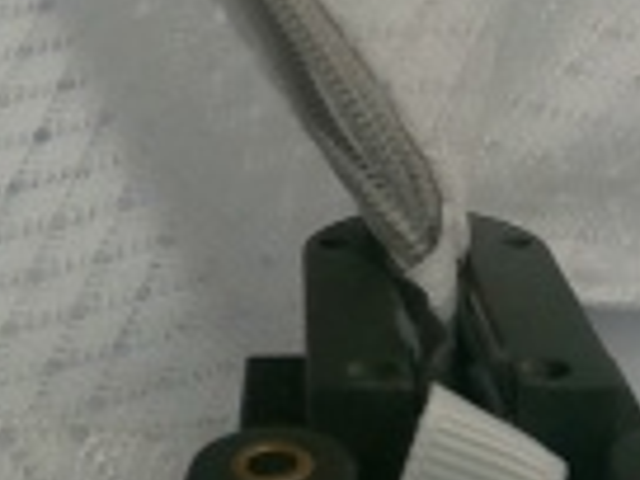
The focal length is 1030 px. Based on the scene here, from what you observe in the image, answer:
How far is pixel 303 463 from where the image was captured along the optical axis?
7.1 cm

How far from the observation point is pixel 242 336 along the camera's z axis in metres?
0.120

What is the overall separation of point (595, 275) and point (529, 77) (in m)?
0.030

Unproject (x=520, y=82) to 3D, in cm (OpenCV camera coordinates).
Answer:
(2.9, -2.3, 14.8)

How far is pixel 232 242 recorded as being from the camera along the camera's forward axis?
123 mm

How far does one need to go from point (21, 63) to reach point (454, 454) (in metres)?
0.084

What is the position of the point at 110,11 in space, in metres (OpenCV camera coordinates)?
(-0.027, -0.030, 0.133)

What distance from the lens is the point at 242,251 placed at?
123mm

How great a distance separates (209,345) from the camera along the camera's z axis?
118 millimetres

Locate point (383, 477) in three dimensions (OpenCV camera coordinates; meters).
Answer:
(0.005, 0.018, 0.078)

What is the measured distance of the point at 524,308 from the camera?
0.285 feet

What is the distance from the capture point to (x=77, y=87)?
130 millimetres

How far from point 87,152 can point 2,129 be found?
11 millimetres

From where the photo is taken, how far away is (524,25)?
0.151 m

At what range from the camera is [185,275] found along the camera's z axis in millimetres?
121
